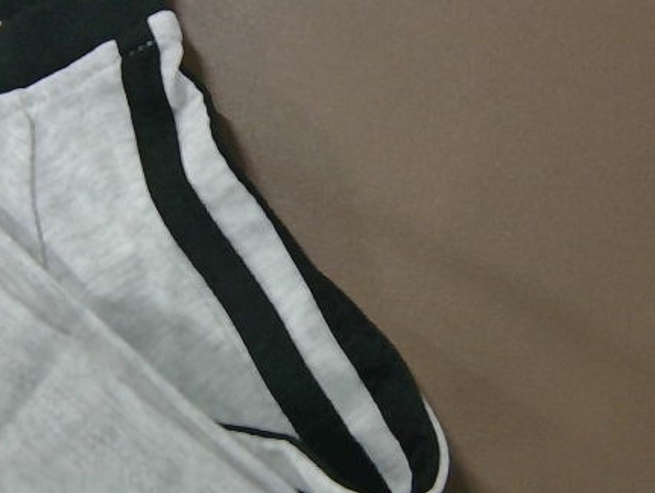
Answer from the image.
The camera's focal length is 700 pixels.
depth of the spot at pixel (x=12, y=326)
Close to 7.1 in.
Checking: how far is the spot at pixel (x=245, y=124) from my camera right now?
Around 7.4 in.
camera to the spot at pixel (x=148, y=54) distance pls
Approximately 7.4 in.
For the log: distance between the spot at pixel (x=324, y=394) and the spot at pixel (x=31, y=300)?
Around 3.1 in, point to point.
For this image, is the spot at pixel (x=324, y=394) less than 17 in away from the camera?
Yes
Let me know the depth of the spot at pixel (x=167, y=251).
That's 7.2 in.
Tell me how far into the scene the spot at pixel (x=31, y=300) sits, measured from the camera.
Around 7.1 in.
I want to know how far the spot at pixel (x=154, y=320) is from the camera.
That's 7.1 in.
